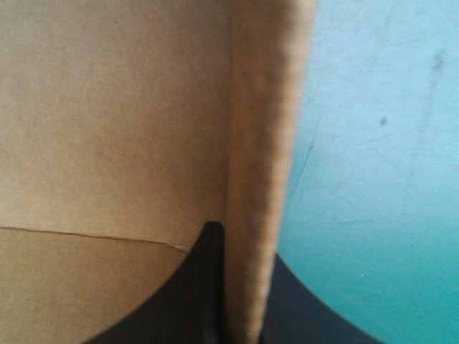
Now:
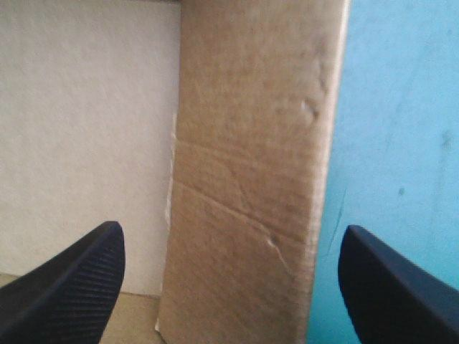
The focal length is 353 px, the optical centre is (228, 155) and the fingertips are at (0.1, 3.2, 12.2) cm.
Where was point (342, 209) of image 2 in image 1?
[313, 143]
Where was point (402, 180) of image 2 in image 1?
[385, 108]
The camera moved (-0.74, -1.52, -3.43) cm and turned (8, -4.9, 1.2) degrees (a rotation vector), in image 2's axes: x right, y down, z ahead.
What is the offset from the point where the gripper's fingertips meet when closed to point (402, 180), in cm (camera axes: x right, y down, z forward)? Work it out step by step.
Same point in image 1: (385, 108)
Lens distortion: small
Without the rotation = (385, 108) rotated by (-8, 4.9, -1.2) degrees = (420, 153)
Shift in y = 153 − 180 = -27 px
Pixels from centre = 153 − 155 = -2 px
Depth = (focal length × move down − pixels from centre × move ahead) ÷ shift = (353 × (-1.52) − (-2) × (-3.43)) ÷ (-27) = (-536.56 − 6.86) ÷ (-27) = -543.42 ÷ (-27) = 20.1 cm
Right of the camera = (x − centre x) × depth ÷ focal length = (402 − 228) × 20.1 ÷ 353 = 9.9 cm
Down from the camera = (y − centre y) × depth ÷ focal length = (180 − 155) × 20.1 ÷ 353 = 1.4 cm
Offset = (right, down, depth) − fingertips = (9.9, 1.4, 20.1) − (0.1, 3.2, 12.2) = (9.8, -1.8, 7.9) cm
Between the fingers? no
